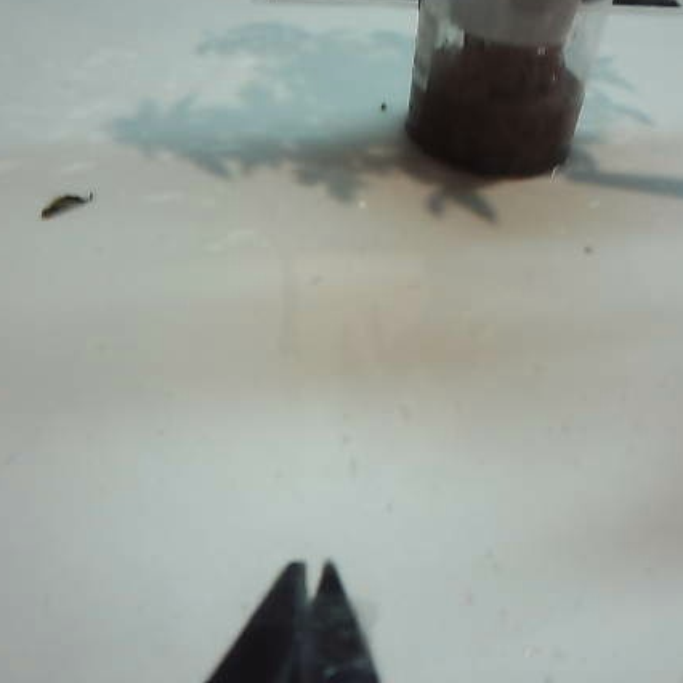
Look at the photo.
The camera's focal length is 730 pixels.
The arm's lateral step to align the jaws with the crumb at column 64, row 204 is 147 mm to the left.
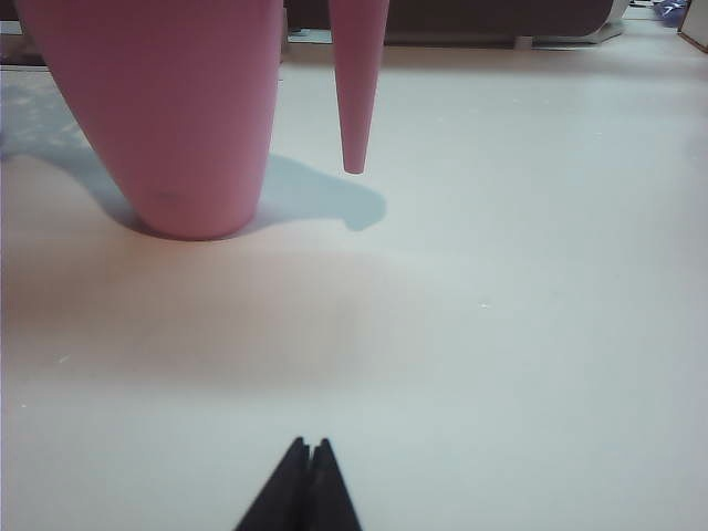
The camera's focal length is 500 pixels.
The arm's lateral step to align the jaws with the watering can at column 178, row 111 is 86 mm to the left.
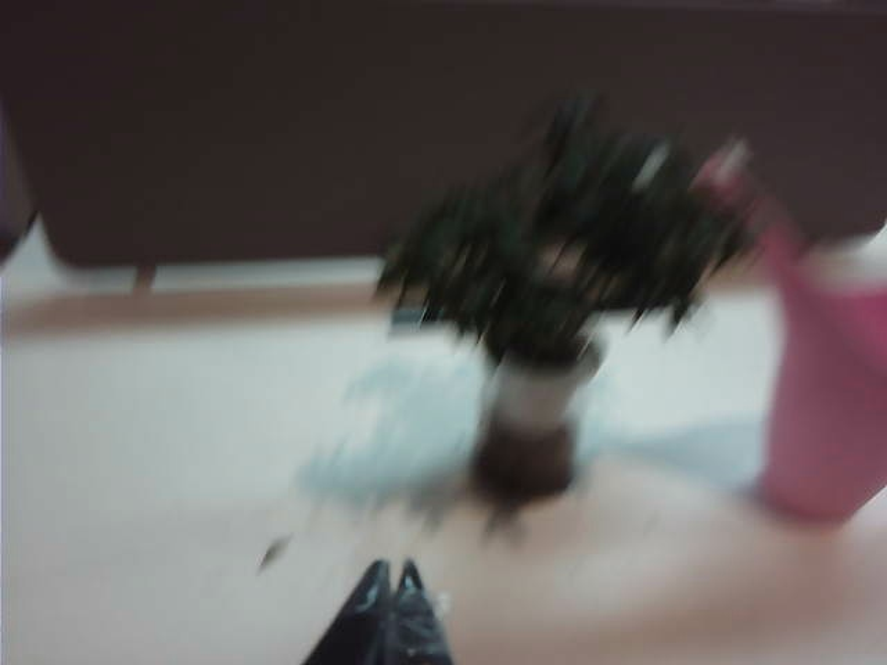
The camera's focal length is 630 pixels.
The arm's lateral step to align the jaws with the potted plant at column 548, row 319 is 69 mm to the right.
